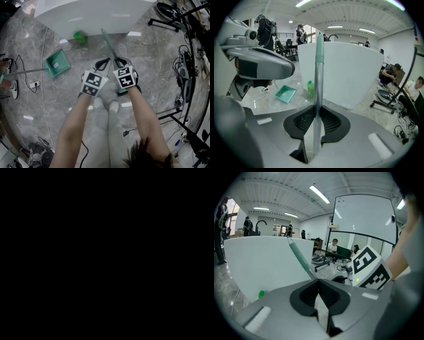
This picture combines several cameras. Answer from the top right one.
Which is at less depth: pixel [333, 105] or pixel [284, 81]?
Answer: Pixel [333, 105].
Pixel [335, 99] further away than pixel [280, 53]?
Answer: No.
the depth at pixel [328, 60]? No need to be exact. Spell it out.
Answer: Thirty-three centimetres.
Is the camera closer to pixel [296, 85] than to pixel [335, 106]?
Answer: No.
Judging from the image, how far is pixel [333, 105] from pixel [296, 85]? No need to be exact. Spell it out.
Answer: Sixty-three centimetres.
